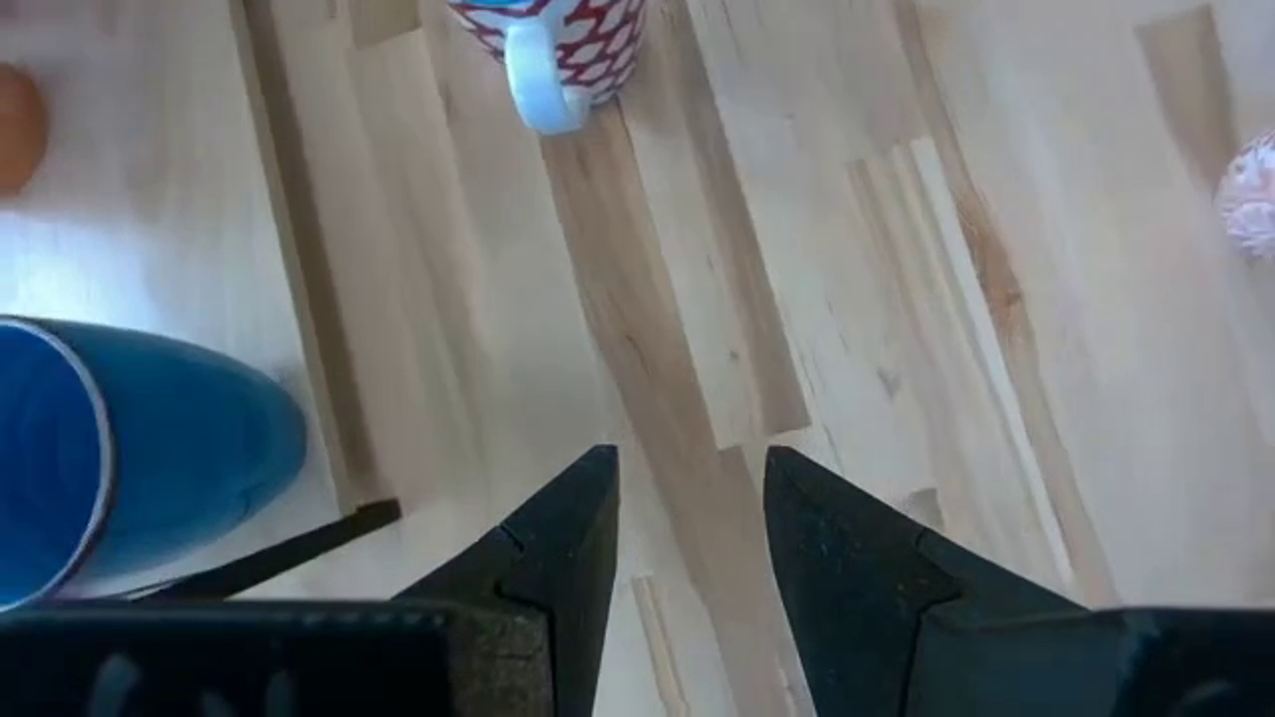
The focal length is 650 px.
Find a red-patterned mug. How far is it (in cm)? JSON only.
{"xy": [564, 42], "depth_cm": 23.5}
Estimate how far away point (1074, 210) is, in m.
0.281
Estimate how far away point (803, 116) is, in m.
0.301
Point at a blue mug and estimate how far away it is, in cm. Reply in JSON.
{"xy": [152, 435], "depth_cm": 19.1}
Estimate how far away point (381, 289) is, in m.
0.326
